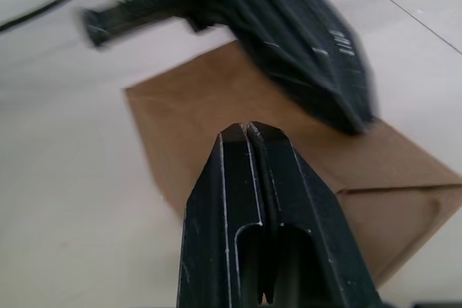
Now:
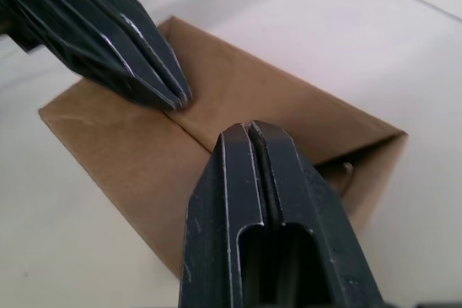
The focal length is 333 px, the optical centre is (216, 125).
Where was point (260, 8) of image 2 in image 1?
hidden
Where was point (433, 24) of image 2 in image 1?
out of view
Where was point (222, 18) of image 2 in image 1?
hidden
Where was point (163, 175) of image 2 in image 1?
hidden
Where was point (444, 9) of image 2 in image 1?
out of view
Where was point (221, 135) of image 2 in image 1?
on the gripper
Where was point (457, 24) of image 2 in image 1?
out of view
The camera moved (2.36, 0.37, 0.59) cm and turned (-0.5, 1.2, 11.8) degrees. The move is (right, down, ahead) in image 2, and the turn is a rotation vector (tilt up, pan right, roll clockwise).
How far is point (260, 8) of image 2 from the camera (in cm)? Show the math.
In image 1: hidden, so can't triangulate
Depth by eye ≈ 22.4 cm
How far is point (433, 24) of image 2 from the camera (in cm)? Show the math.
In image 1: out of view, so can't triangulate
Depth by eye ≈ 19.0 cm
